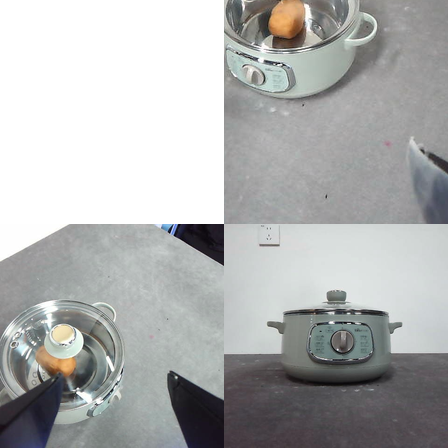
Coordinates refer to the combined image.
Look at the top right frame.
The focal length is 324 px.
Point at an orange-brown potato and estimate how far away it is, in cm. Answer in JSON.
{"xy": [286, 19], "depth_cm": 56.2}
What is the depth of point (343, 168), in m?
0.503
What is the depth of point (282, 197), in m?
0.478
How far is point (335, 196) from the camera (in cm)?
47.8
